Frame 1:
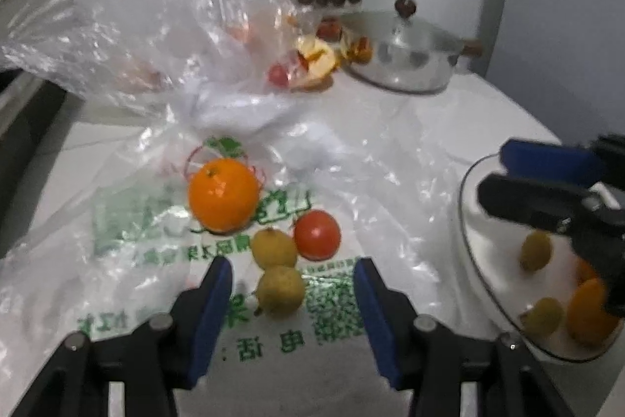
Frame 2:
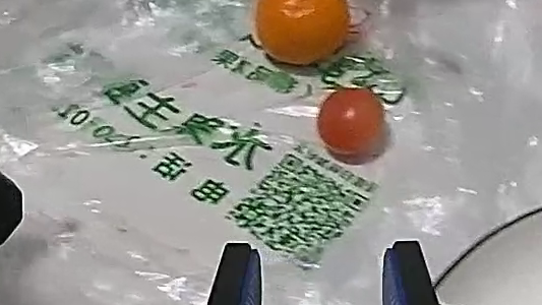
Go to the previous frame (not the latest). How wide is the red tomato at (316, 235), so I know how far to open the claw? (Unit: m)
0.027 metres
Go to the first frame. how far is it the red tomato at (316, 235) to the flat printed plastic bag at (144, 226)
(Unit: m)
0.114 metres
